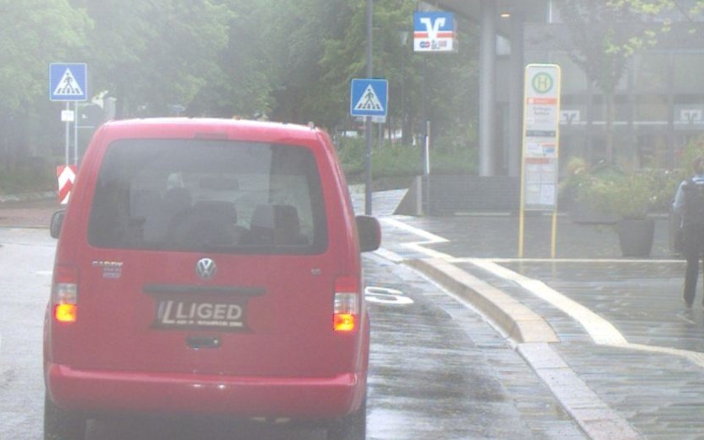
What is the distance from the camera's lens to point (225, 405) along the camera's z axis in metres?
14.3

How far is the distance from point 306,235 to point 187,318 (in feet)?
2.44

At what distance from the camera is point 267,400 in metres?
14.3

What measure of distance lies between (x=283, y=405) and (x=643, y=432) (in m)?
3.89

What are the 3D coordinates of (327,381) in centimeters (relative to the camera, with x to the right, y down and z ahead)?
(-12, 80, 1442)

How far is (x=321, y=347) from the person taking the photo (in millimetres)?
14434

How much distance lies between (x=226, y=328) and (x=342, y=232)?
76 centimetres

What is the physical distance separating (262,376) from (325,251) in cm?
70

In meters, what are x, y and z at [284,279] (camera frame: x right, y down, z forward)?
(-0.34, 0.30, 14.40)

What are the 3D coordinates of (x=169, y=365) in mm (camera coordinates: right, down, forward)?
(-912, 723, 14368)

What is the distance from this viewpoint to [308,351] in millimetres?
14405

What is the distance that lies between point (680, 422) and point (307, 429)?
13.8 feet

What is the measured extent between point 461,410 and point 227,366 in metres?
1.21

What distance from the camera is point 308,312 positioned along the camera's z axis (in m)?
14.4

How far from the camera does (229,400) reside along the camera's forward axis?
14.3 m

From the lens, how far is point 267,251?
47.5ft

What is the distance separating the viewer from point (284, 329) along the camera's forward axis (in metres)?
14.4

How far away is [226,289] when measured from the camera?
47.2 ft
